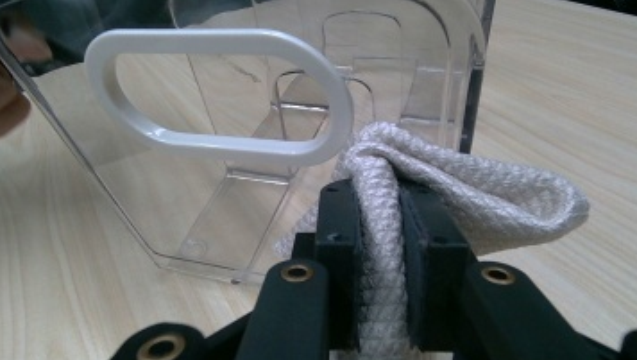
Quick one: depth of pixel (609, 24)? The camera is separated from pixel (609, 24) by 0.361 m.
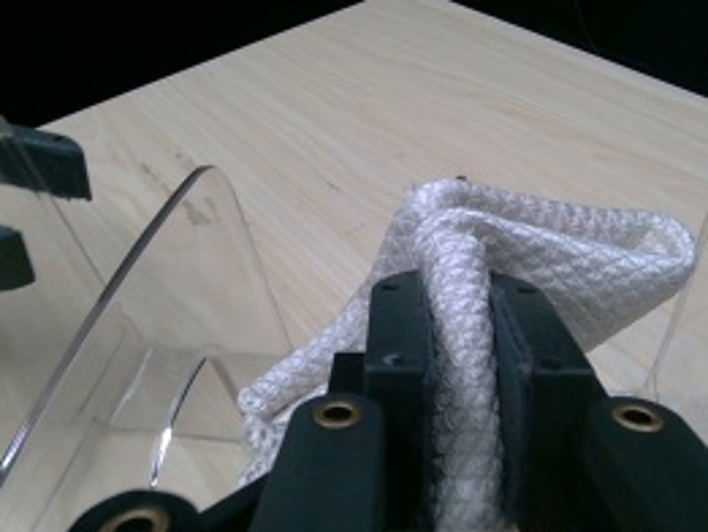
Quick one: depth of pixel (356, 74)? The camera is separated from pixel (356, 74) by 0.483 m.
